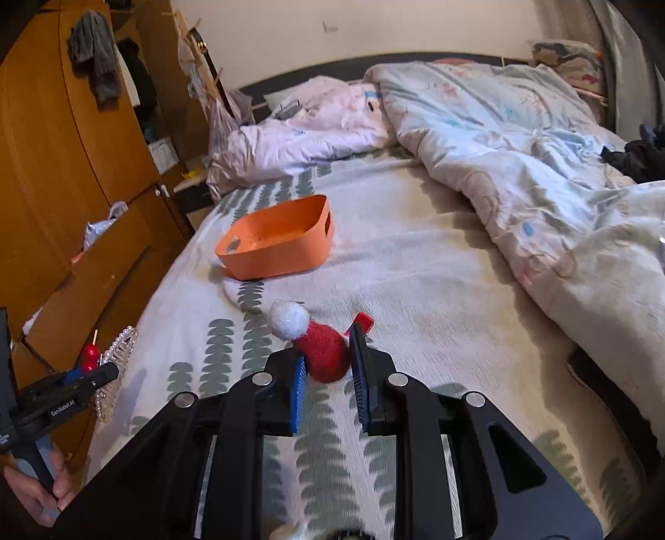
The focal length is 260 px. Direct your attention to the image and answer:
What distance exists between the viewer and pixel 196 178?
1.370 meters

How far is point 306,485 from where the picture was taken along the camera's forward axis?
0.160 m

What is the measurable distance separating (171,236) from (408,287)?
5.191 ft

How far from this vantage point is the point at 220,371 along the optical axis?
0.296 m

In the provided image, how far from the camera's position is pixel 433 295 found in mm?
295

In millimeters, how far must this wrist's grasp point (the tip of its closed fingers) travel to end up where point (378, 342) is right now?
159

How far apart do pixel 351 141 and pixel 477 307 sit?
68.8cm

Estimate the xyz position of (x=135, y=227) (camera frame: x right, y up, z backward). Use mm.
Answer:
(-887, 182, -931)

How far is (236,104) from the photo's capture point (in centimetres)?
111.1

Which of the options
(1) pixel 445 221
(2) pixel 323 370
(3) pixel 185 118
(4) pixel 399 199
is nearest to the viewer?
(2) pixel 323 370

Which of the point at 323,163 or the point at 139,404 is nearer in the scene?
the point at 139,404

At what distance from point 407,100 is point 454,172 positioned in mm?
524

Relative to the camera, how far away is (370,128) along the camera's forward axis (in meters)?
0.796

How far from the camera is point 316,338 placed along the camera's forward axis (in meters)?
0.106

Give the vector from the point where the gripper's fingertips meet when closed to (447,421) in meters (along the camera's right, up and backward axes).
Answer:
(0.035, -0.010, 0.068)

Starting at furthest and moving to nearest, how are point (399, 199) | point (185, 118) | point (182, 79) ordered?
point (185, 118) > point (182, 79) > point (399, 199)

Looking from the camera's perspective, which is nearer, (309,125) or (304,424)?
(304,424)

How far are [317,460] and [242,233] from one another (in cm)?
42.5

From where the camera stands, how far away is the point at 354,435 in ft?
0.613

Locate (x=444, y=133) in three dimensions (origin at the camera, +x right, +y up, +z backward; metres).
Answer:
(0.311, 0.357, -0.575)

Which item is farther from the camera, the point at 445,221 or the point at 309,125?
the point at 309,125

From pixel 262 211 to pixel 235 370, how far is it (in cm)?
31.0

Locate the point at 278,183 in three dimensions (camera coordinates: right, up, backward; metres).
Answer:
(-0.160, 0.264, -0.782)

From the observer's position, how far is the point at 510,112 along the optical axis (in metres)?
0.713

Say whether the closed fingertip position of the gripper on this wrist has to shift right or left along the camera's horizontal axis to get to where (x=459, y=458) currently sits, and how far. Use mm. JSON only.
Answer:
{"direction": "right", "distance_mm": 37}

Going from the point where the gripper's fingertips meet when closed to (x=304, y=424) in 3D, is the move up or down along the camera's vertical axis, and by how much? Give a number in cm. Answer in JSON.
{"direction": "down", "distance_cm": 11.3}

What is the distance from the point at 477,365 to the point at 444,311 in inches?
3.16
